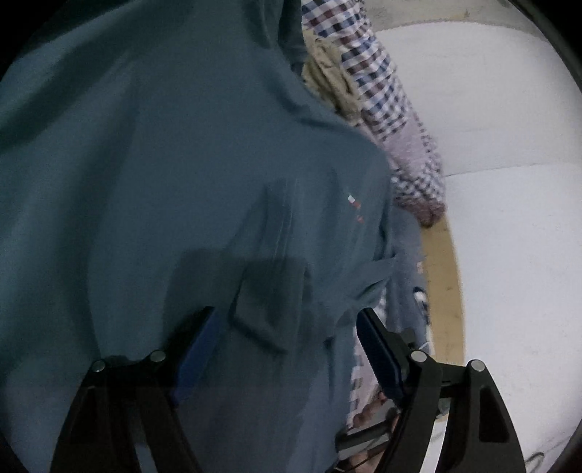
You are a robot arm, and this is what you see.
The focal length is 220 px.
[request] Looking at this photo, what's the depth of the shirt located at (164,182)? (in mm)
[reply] Estimated at 110 mm.
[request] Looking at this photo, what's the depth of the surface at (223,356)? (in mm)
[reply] Estimated at 129 mm.
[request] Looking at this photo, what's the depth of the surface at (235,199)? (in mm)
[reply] Estimated at 159 mm.
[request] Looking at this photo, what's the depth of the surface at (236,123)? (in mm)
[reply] Estimated at 163 mm.
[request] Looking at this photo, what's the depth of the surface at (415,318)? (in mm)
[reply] Estimated at 705 mm.
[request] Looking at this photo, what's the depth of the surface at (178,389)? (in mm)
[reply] Estimated at 61 mm.
